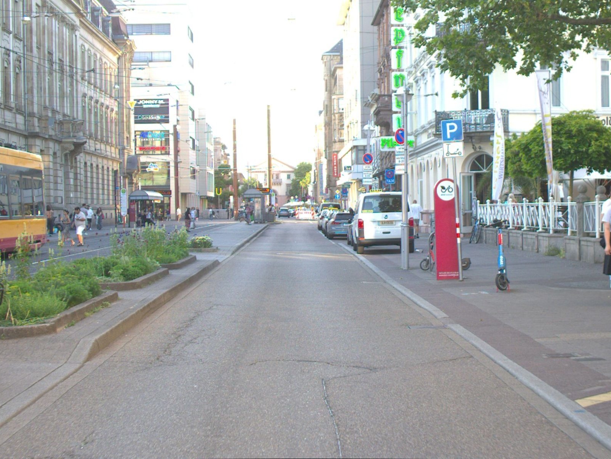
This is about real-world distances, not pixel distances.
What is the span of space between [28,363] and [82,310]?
4.18 meters

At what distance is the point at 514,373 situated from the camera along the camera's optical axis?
12.5m

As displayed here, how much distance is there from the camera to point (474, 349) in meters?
14.5

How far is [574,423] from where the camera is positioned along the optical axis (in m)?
9.48

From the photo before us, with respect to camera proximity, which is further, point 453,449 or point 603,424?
point 603,424

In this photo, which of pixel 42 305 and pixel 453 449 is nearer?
pixel 453 449

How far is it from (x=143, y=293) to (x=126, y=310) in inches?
148

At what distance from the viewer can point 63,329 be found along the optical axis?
46.3 ft

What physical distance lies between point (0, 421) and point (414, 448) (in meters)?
3.13

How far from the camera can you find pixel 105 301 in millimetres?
18317

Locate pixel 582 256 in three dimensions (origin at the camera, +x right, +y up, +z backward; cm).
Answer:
(699, -67, -3310)

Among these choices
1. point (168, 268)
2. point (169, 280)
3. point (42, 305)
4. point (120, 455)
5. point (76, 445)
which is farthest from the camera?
point (168, 268)

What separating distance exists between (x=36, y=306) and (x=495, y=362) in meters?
5.50

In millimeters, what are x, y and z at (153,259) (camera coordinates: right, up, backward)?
(-3008, -601, -25928)

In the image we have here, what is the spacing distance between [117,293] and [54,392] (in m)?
8.10

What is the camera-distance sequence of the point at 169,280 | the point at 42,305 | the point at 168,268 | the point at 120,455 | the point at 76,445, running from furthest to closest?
1. the point at 168,268
2. the point at 169,280
3. the point at 42,305
4. the point at 76,445
5. the point at 120,455

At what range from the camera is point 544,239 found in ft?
125

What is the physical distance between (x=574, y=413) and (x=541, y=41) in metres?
21.0

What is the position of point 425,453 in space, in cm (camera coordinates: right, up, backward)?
(76, -140, -829)

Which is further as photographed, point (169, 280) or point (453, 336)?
point (169, 280)

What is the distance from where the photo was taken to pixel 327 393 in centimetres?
1106

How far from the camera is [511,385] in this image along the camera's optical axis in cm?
1160

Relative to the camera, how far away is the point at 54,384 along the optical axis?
11.6 meters
